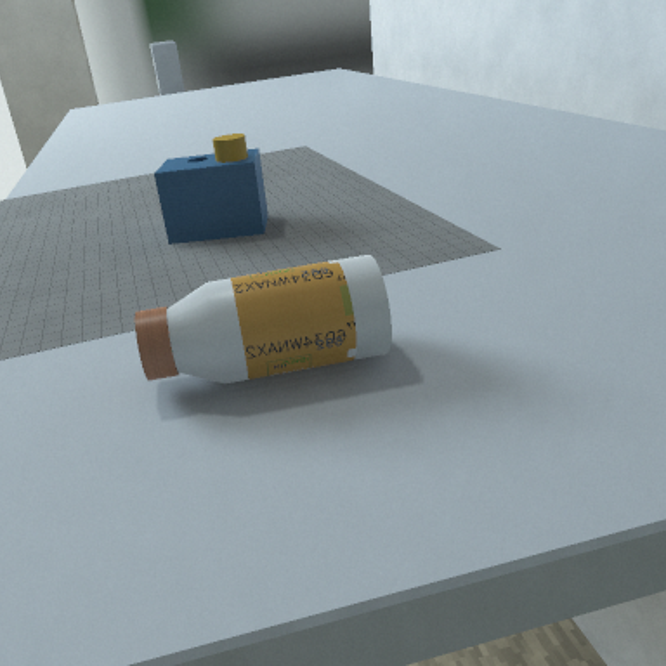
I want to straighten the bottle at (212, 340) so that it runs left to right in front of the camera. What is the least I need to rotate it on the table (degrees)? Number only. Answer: 13
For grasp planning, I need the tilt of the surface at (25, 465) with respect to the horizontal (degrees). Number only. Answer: 0
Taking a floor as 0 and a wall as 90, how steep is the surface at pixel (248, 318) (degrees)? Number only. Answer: 55
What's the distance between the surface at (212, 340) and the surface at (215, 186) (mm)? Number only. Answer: 220
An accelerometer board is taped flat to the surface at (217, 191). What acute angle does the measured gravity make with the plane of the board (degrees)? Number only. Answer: 0
